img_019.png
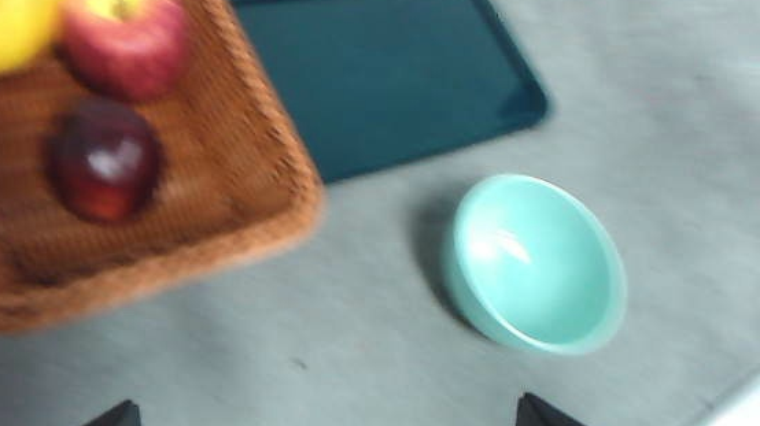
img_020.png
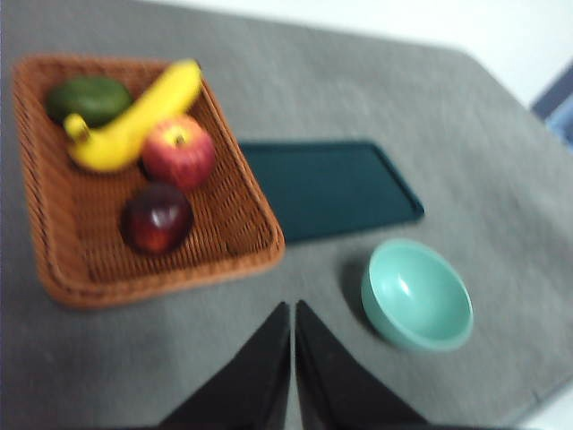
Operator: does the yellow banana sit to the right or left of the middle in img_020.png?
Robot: left
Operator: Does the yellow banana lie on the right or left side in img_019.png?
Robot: left
